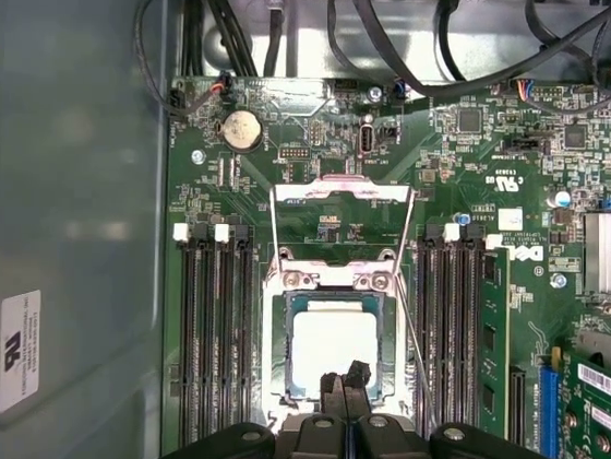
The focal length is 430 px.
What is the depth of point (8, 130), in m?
0.112
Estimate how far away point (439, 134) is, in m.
0.236
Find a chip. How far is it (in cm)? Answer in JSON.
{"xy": [469, 116], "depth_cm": 23.6}
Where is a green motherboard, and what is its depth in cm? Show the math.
Location: (330, 201)
Edge pixels: (166, 263), (602, 277)
Span in pixels = sqrt((602 - 166)**2 + (277 - 263)**2) = 436 px
Physical span ~ 22.9 cm
Depth = focal length * physical span / span in pixels = 430 * 22.9 / 436 = 22.6 cm
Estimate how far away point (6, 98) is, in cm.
11.0
